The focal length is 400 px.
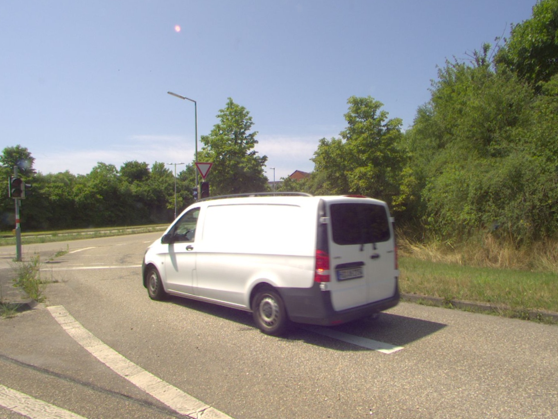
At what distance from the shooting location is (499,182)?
13576 mm

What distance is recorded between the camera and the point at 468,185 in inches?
573

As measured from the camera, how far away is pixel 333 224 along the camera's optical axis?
15.4 ft

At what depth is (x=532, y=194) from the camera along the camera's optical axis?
12.6 m

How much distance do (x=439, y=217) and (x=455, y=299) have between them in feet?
33.3

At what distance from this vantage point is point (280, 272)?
16.8 feet

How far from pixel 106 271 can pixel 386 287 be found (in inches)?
384

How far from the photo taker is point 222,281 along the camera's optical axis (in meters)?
5.96

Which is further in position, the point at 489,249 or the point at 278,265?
the point at 489,249

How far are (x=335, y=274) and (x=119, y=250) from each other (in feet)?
62.1

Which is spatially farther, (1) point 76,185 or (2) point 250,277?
(1) point 76,185

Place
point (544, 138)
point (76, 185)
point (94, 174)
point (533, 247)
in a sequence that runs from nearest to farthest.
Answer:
point (533, 247), point (544, 138), point (76, 185), point (94, 174)

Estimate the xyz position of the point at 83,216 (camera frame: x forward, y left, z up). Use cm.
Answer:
(6074, 2982, -101)

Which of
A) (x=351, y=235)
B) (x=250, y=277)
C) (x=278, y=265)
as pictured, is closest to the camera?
(x=351, y=235)

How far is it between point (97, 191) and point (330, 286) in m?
67.6

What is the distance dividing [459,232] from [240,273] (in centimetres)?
1136

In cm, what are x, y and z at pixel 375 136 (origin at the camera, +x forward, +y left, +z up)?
(1646, -389, 282)

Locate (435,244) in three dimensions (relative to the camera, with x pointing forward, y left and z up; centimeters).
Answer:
(1517, -589, -128)

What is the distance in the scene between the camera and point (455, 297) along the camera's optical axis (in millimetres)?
7154

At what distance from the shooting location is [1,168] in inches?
2301

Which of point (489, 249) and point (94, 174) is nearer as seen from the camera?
point (489, 249)

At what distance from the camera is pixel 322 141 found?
3055 centimetres

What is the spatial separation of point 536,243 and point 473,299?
724cm
